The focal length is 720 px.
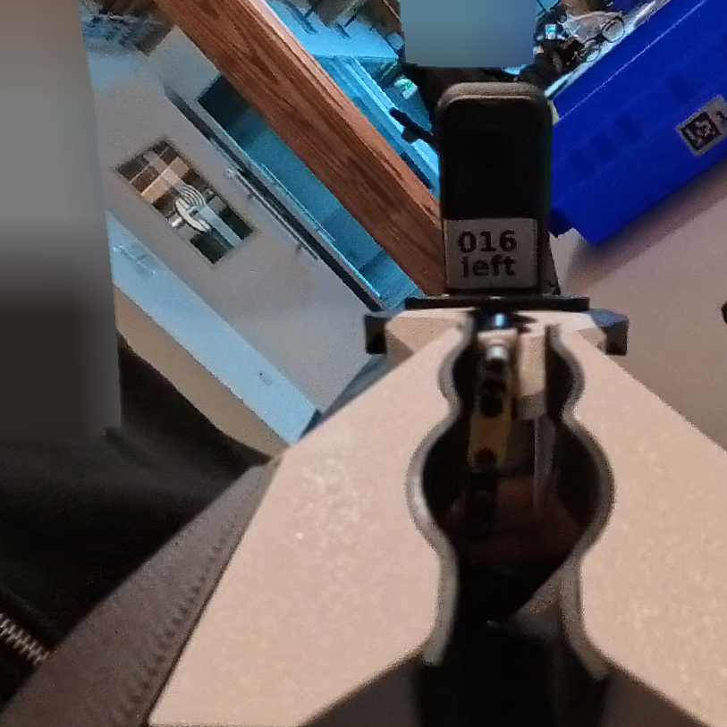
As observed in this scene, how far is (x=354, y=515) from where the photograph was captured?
88mm

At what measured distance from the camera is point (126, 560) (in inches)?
10.70

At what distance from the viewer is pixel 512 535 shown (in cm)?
25.8

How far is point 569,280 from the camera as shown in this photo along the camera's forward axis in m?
0.58

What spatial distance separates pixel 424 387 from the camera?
0.11 metres

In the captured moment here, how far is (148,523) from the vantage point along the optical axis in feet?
0.92

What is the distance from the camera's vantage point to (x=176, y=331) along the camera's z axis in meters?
4.43

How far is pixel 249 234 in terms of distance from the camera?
529.0cm
